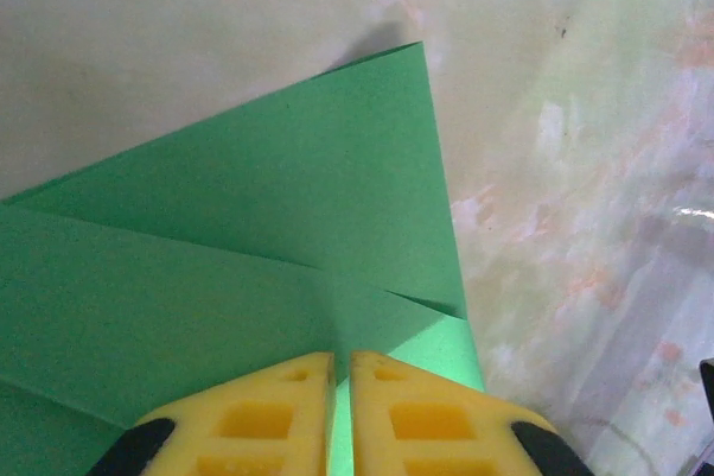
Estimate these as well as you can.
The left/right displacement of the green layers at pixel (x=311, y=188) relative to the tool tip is 0.5 cm left.
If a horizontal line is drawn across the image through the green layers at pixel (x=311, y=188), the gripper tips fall below it.
